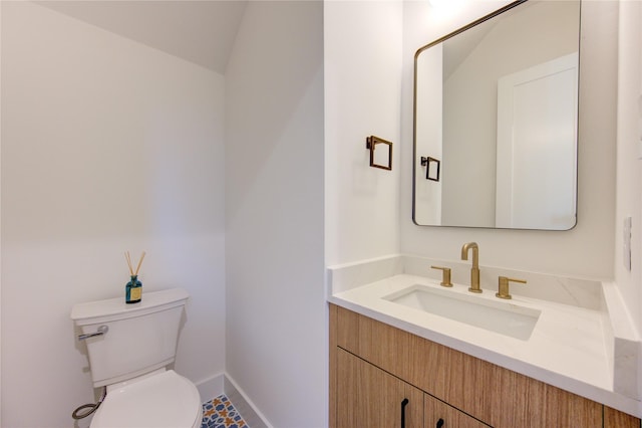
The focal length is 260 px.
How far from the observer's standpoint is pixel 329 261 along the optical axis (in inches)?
40.9

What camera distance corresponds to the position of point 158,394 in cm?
114

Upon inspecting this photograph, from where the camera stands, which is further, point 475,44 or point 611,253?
point 475,44

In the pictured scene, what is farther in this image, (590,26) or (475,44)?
(475,44)

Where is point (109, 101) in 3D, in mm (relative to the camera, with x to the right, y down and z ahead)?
(-1101, -583, 1355)

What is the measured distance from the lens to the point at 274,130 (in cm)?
128

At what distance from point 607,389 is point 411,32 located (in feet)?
5.14

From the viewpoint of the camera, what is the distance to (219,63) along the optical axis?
1.68 metres

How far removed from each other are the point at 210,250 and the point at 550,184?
5.89 ft

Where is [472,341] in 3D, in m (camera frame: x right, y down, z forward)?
(0.39, 0.33, 0.67)

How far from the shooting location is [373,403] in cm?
89

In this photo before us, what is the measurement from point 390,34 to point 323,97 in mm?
665

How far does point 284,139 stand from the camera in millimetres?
1217

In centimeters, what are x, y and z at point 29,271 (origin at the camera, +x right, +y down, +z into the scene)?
(-132, 26, 118)

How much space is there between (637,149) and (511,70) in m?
0.71

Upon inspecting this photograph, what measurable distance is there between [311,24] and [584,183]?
1185mm

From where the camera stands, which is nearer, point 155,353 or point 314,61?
point 314,61

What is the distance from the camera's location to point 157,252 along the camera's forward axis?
151cm

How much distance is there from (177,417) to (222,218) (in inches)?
42.3

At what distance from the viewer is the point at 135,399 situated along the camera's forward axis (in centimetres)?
111

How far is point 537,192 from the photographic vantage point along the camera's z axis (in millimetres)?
1019
